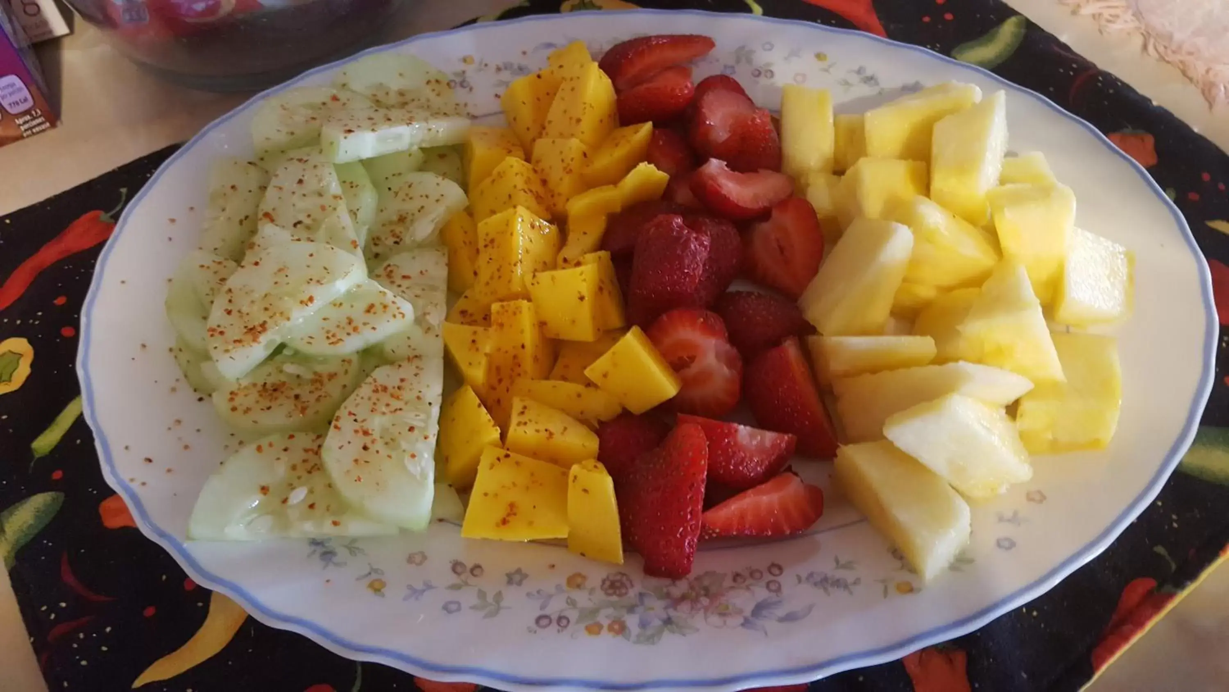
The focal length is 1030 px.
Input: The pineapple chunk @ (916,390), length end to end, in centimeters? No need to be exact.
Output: 6
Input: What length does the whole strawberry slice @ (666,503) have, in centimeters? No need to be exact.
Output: 4
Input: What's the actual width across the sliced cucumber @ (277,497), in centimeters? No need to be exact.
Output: 3
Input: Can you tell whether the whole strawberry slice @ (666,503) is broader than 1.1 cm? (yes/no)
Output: yes
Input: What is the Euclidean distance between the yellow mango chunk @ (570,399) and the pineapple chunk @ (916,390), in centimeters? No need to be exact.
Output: 10
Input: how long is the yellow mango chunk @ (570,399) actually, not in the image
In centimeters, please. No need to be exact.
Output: 3
